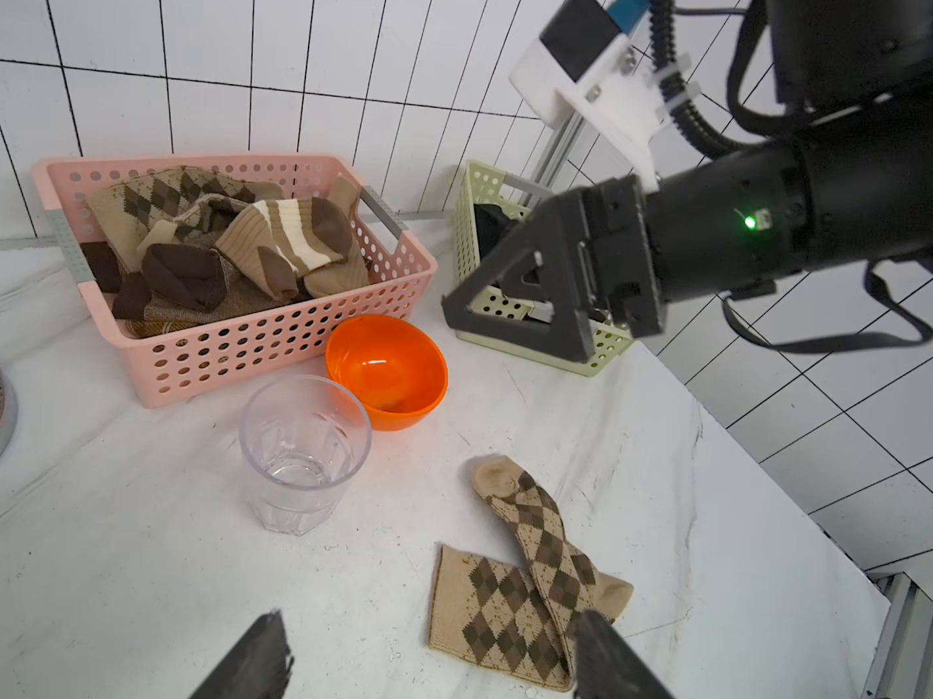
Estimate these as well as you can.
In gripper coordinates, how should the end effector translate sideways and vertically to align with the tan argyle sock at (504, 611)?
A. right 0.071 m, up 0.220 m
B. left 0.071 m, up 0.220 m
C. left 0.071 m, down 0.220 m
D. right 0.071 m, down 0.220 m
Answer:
D
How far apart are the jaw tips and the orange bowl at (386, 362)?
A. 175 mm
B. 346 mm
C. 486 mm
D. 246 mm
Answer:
B
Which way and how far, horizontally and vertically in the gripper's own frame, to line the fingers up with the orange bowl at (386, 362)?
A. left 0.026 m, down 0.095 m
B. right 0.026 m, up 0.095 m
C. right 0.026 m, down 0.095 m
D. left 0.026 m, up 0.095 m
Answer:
A
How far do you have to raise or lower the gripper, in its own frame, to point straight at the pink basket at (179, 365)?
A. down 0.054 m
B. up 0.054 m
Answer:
A
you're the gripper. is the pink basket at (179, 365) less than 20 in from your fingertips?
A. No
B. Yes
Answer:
B
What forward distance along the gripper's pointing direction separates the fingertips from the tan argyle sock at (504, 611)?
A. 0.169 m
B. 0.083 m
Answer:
A
